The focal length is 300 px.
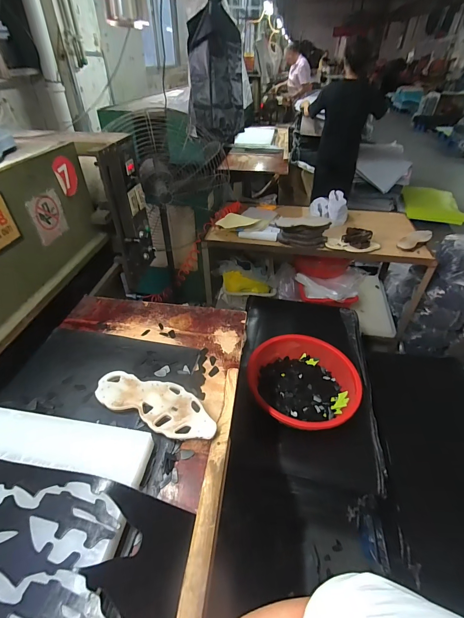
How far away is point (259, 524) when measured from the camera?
3.874 feet

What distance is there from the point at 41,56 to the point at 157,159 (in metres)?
1.61

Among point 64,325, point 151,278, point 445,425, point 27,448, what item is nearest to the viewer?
point 27,448

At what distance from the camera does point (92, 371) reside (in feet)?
2.32

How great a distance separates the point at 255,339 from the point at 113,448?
0.97 metres

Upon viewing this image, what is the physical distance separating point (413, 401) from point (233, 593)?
127.2cm

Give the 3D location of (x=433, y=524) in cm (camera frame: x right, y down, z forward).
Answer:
(99.2, 105.9, 146.7)

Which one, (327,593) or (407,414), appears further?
(407,414)

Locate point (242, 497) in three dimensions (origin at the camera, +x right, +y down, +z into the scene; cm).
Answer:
(4.3, 77.0, 122.1)

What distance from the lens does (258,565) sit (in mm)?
1124

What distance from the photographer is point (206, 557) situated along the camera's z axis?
436 millimetres

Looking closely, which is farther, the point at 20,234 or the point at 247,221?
the point at 247,221

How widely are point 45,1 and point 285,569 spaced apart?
10.707ft

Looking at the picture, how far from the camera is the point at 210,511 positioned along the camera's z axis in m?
0.48

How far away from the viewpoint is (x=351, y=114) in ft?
7.29

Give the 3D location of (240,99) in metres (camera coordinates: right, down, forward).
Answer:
(0.040, -0.984, 1.401)

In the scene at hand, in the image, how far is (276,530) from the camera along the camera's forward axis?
1162mm

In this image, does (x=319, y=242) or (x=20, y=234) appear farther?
(x=319, y=242)

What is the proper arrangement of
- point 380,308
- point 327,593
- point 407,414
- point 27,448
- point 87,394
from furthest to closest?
1. point 380,308
2. point 407,414
3. point 87,394
4. point 27,448
5. point 327,593

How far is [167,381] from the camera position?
2.235 feet

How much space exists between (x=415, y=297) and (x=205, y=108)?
4.708 ft

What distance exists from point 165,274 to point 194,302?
0.28 metres

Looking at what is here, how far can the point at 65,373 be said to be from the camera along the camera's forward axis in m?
0.70
